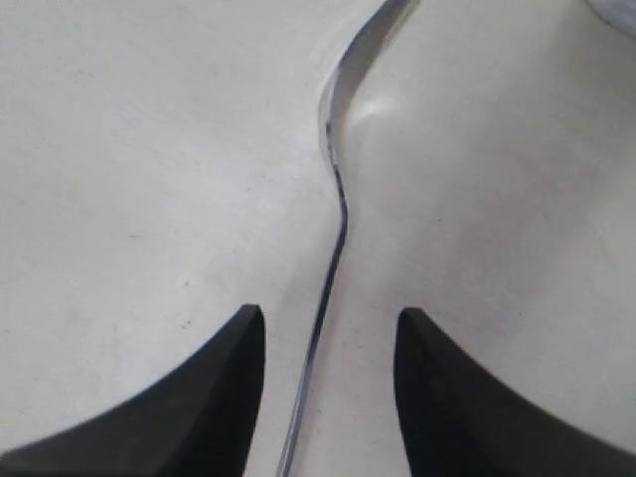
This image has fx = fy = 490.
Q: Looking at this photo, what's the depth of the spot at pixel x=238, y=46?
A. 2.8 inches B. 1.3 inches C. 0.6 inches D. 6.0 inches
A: D
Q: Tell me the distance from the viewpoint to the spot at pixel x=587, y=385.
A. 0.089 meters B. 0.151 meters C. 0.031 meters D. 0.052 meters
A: B
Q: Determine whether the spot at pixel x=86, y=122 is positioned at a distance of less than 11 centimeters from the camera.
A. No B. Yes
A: A
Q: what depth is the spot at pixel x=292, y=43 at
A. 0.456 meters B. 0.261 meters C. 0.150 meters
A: C
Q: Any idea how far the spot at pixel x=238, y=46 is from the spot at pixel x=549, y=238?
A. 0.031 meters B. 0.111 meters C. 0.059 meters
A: B
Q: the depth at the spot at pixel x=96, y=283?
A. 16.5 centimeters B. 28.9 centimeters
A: A
